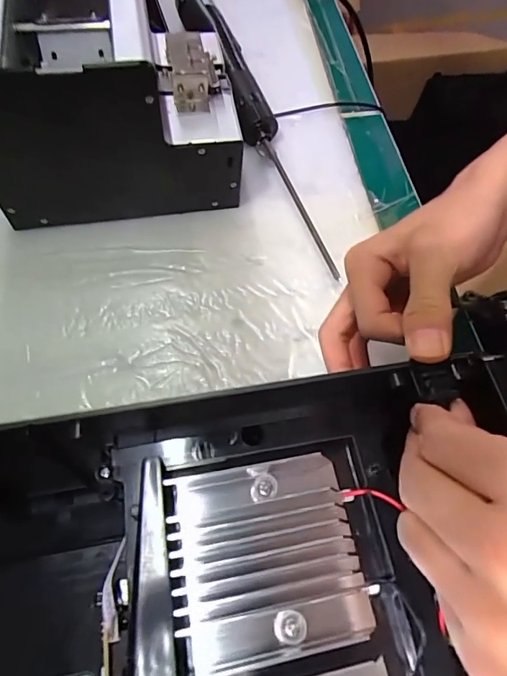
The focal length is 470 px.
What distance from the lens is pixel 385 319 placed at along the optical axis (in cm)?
23.6

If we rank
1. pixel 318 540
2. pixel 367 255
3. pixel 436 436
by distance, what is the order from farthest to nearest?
pixel 367 255 → pixel 318 540 → pixel 436 436

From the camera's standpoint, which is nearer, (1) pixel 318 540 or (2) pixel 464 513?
(2) pixel 464 513

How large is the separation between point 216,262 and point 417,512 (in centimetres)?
25.5

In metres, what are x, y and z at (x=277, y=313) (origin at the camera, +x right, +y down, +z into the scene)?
(0.018, -0.019, 0.352)

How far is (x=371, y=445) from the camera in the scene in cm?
24.0

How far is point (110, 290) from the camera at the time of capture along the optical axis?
35.2 cm

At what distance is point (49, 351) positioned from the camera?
33.1cm

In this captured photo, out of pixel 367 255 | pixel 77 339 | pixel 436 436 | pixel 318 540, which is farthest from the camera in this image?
pixel 77 339

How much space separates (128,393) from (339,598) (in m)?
0.186

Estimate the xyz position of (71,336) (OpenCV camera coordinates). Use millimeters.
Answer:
(-130, -2, 335)

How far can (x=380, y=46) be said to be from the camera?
3.472 ft

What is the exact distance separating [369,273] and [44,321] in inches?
9.18

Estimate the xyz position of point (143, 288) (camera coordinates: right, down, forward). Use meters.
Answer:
(-0.084, -0.039, 0.355)

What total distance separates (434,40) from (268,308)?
44.84 inches

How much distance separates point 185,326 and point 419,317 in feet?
0.599

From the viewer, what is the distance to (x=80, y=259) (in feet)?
1.185

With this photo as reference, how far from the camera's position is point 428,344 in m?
0.201

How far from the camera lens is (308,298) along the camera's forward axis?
1.181 ft

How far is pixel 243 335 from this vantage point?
34.4cm

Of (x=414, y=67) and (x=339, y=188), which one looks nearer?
(x=339, y=188)

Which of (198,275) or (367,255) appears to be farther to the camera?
(198,275)
